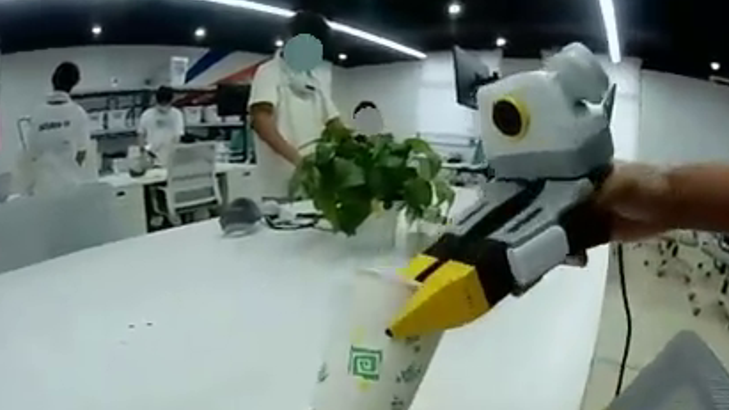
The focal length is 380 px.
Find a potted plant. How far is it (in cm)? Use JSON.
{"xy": [359, 178], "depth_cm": 80.7}
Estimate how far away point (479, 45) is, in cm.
531.7
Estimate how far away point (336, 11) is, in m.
4.31
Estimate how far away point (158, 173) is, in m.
2.87
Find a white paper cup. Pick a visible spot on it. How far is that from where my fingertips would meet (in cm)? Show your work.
Where the fingertips would meet: at (382, 396), depth ~ 12.4 cm
White paper cup: at (371, 373), depth ~ 18.5 cm
Forward = object depth - fingertip depth = 18.5 - 12.4 = 6.1 cm
Right of the fingertips ~ -0.7 cm
Down from the fingertips ~ 1.2 cm
Distance = sqrt(forward**2 + right**2 + down**2) = sqrt(6.1**2 + (-0.7)**2 + 1.2**2) = 6.3 cm
